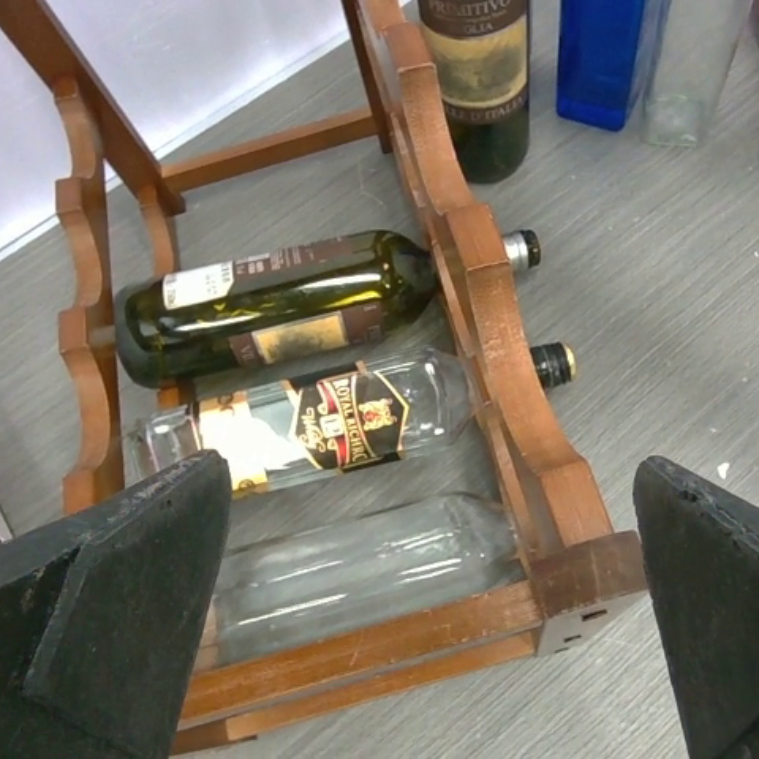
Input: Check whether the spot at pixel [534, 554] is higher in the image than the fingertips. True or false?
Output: False.
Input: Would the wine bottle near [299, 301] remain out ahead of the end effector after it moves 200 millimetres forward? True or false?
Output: True.
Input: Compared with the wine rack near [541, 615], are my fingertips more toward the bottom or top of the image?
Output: Top.
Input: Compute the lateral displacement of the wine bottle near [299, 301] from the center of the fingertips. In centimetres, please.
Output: Left: 9 centimetres.
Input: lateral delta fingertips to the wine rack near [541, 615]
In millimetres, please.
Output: Right: 29 millimetres.
